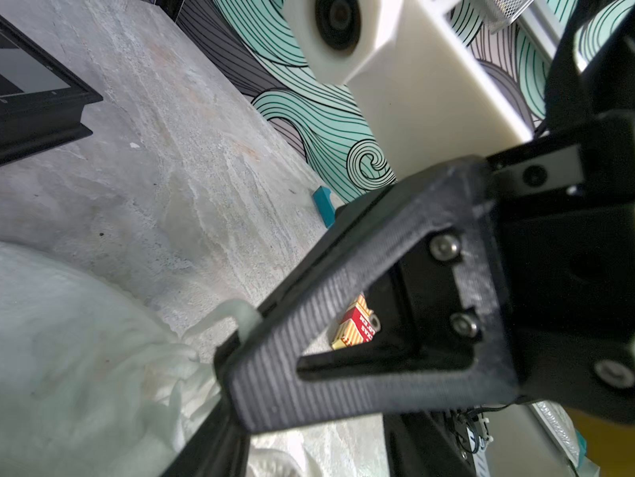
(1) Which has the larger distance to the camera, the spot at pixel (167, 97) or the spot at pixel (167, 159)?
Solution: spot at pixel (167, 97)
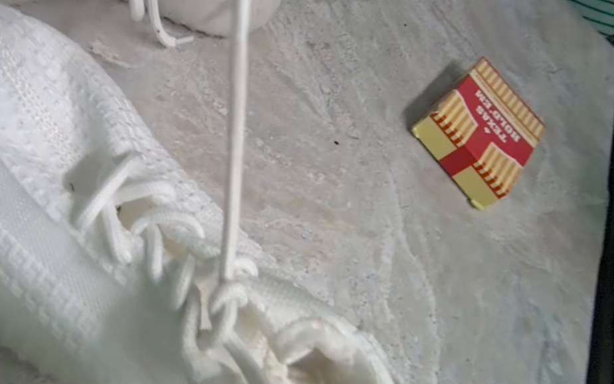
(2) Which has the larger distance to the camera, the spot at pixel (561, 211) or the spot at pixel (118, 373)?
Solution: spot at pixel (561, 211)
